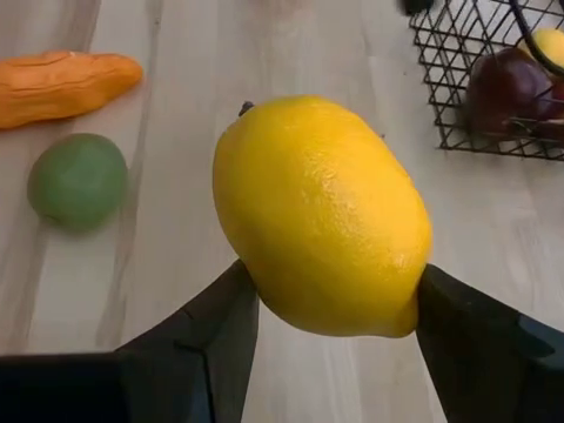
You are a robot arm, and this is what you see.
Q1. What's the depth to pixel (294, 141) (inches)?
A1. 3.4

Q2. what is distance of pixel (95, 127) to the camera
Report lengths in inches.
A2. 10.6

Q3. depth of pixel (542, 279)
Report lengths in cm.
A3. 29.7

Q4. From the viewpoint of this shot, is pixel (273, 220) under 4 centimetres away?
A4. no

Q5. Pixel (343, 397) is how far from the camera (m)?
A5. 0.230

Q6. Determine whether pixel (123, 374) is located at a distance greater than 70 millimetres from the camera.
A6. no

